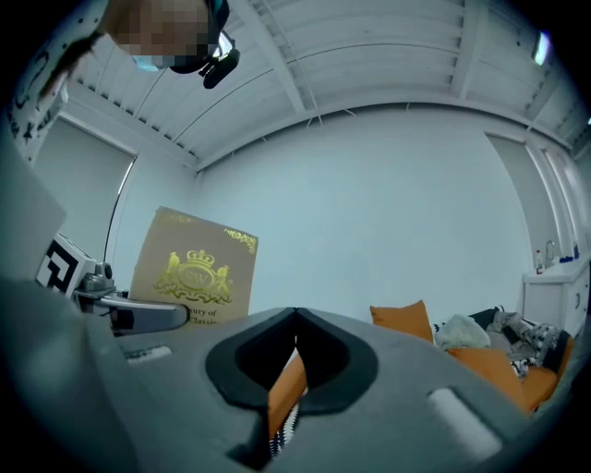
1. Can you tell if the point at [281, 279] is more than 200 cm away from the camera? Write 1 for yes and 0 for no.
0
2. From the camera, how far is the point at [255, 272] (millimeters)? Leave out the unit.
1122
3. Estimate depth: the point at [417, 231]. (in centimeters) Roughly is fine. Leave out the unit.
76
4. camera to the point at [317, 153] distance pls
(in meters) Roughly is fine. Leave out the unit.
1.17
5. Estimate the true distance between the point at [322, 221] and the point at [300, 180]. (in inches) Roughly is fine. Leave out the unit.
17
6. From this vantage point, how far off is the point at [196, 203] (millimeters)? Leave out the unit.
1723
